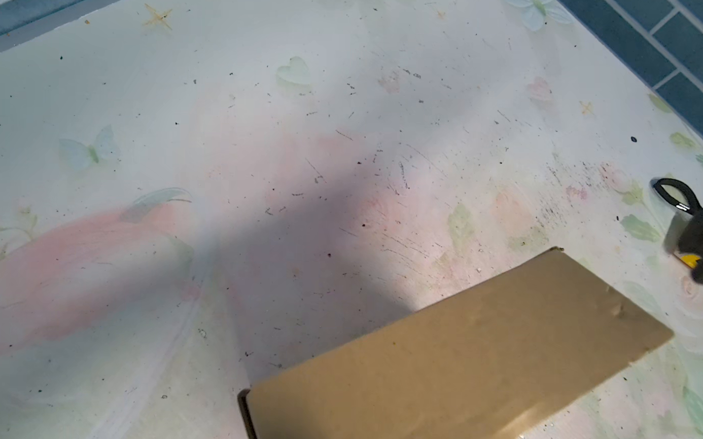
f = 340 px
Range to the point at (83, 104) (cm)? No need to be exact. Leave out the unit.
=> 30
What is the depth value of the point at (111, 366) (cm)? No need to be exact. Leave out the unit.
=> 22
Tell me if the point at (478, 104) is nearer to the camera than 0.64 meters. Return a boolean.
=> True
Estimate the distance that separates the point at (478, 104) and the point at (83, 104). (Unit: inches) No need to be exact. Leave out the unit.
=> 15
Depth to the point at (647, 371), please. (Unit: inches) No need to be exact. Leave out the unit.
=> 13
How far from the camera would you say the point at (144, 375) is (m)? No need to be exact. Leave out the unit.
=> 0.23
